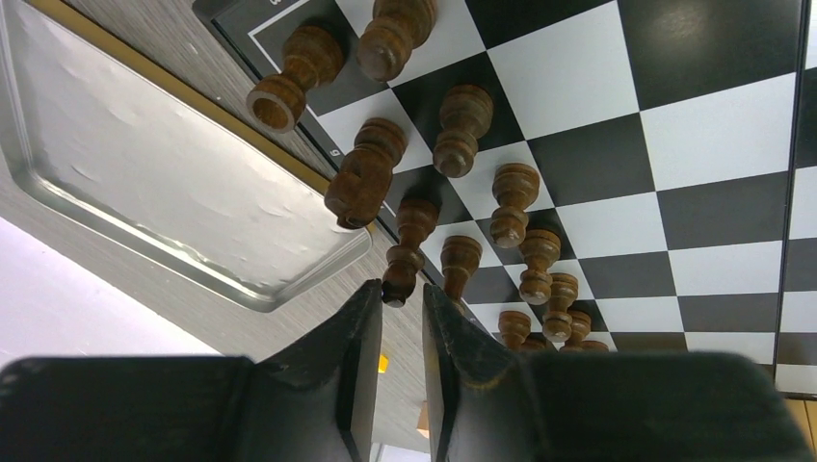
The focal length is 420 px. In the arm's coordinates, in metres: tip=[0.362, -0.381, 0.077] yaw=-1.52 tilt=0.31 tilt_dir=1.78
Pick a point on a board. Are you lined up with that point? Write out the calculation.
Board: at (653, 93)
Where the gripper would land: (399, 283)
Error right in the picture ≈ 0.058 m
Error up in the picture ≈ 0.067 m
Picture right, in the arm's axes = (cos(yaw), sin(yaw)) = (cos(-1.52), sin(-1.52)) = (0.051, -0.999)
Picture up, in the arm's axes = (-sin(yaw), cos(yaw)) = (0.999, 0.051)
Move = error right × picture right + error up × picture up = 0.058 × (0.051, -0.999) + 0.067 × (0.999, 0.051) = (0.070, -0.055) m
Goal = tip + move = (0.362, -0.381) + (0.070, -0.055) = (0.432, -0.436) m
Length of the move = √(0.070² + (-0.055)²) = 0.089 m
Lined up (within 0.02 m)? 0.089 ≥ 0.02, so no
